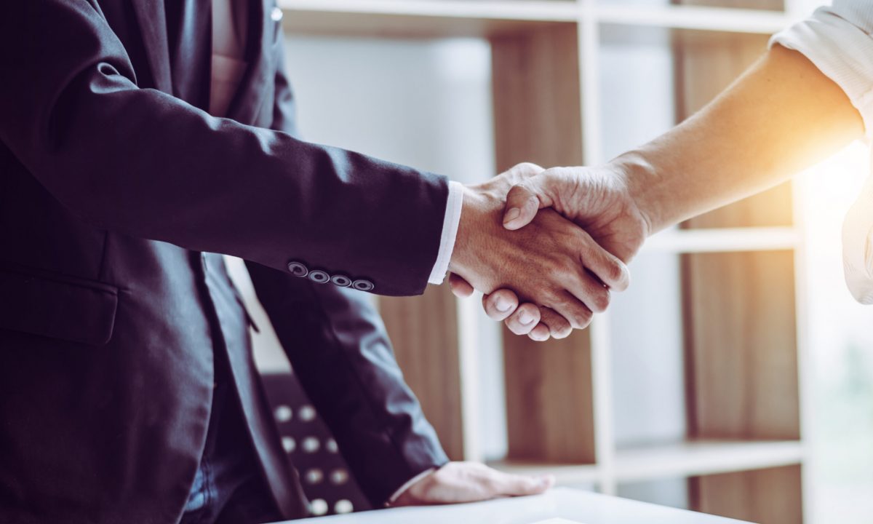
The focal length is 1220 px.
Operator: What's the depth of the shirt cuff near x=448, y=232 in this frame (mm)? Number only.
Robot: 1062
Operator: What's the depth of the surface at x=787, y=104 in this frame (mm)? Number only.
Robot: 1202
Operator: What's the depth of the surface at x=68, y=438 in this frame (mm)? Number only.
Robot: 1029
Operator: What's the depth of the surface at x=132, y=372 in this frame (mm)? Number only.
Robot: 1045
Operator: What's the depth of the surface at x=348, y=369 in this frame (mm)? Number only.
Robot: 1236
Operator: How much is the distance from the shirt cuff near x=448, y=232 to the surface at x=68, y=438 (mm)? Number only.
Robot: 366
